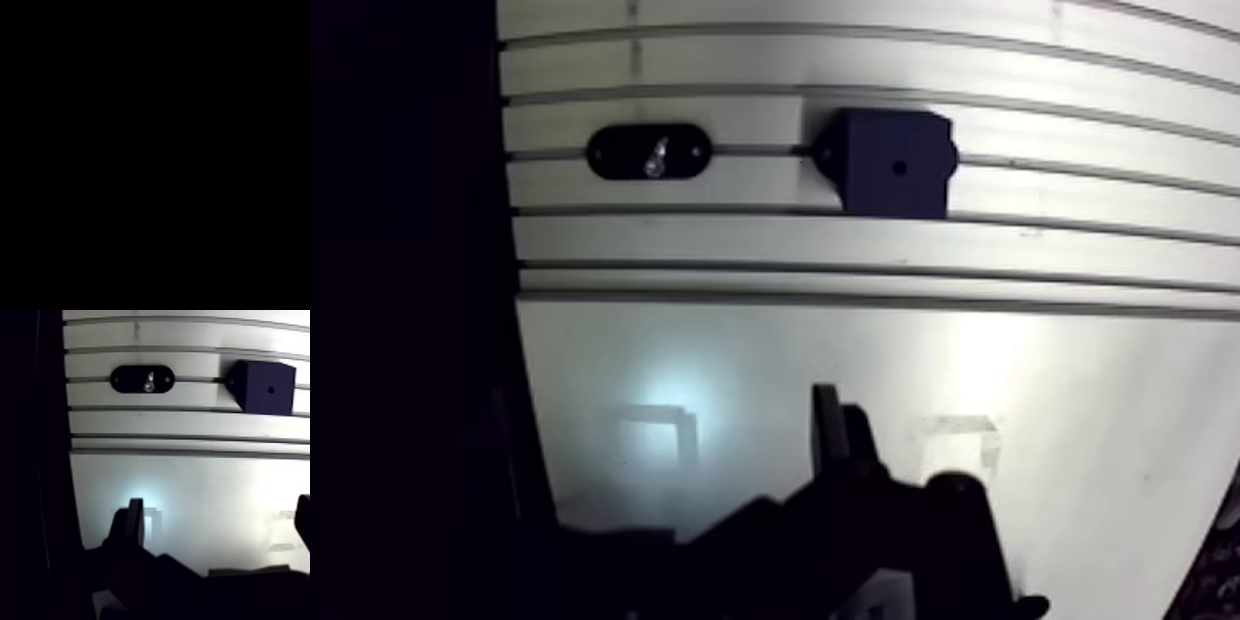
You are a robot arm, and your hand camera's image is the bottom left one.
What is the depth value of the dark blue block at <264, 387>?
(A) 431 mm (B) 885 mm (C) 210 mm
(A)
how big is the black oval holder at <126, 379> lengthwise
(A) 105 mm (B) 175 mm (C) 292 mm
(A)
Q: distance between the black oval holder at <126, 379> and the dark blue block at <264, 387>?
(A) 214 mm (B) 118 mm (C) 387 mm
(A)
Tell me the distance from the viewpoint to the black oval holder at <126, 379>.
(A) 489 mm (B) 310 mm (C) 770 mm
(A)
